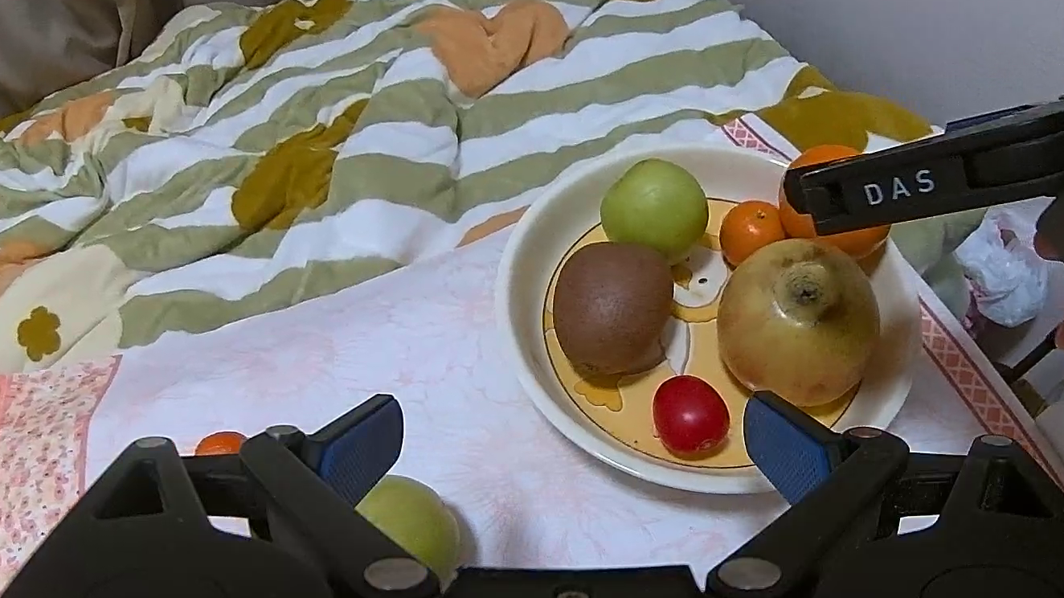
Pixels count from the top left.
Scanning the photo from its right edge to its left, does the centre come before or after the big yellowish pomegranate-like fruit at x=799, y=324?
after
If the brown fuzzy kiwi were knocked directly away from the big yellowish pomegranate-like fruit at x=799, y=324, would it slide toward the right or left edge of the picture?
left
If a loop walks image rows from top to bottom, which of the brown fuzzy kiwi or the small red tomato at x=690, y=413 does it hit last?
the small red tomato
